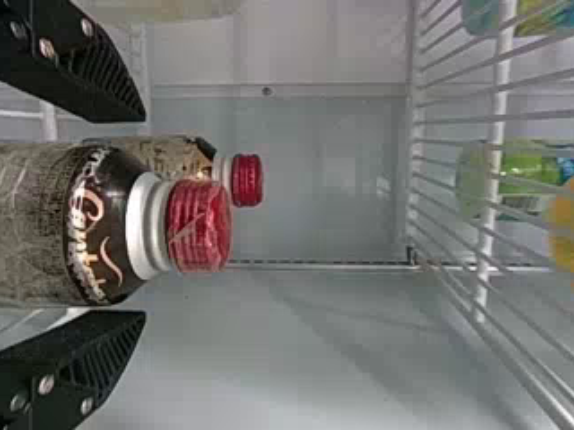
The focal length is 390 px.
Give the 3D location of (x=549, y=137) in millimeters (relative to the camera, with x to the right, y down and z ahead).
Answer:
(284, -84, 420)

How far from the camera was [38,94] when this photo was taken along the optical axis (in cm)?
14.0

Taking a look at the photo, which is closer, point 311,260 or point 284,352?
point 284,352

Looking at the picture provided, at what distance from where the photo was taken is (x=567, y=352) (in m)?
0.171

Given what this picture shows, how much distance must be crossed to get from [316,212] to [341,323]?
0.539 ft

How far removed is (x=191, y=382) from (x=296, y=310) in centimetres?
11.2

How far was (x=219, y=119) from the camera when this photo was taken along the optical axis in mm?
417

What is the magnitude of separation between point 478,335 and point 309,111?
0.264m

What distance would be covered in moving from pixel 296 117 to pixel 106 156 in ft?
0.956

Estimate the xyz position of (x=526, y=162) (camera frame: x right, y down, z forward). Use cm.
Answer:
(15.2, -3.4, 24.7)

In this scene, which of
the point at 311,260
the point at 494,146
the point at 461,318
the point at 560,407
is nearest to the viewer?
the point at 560,407

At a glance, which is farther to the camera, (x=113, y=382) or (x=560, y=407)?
(x=560, y=407)

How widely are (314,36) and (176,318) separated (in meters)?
0.300

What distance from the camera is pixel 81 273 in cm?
13.6

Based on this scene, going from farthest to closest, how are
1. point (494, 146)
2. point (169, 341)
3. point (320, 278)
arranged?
point (320, 278) → point (169, 341) → point (494, 146)

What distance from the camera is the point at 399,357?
0.248m

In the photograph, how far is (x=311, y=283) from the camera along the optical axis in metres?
0.369

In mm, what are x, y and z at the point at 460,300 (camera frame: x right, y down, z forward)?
(131, 65, 297)

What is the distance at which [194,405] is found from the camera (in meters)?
0.203

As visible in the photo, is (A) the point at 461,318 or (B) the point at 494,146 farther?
(A) the point at 461,318

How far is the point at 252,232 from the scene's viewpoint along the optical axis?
44.0 centimetres

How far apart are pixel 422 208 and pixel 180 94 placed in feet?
0.936

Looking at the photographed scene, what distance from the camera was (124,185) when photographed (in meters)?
0.145
